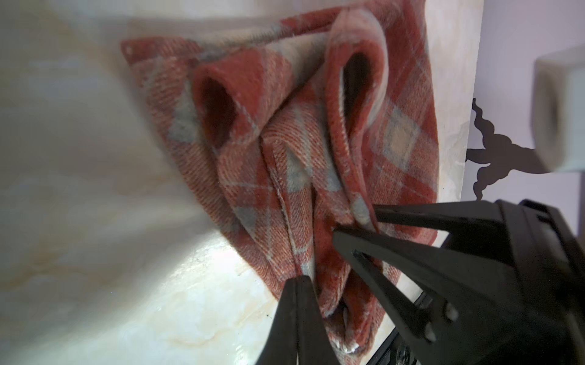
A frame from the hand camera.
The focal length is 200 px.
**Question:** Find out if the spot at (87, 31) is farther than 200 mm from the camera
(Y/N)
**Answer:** N

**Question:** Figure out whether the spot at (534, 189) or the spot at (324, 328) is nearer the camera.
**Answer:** the spot at (324, 328)

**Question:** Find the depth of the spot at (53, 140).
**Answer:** 74 mm

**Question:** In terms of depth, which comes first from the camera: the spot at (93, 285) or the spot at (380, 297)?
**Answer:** the spot at (93, 285)

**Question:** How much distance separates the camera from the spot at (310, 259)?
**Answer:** 131 mm

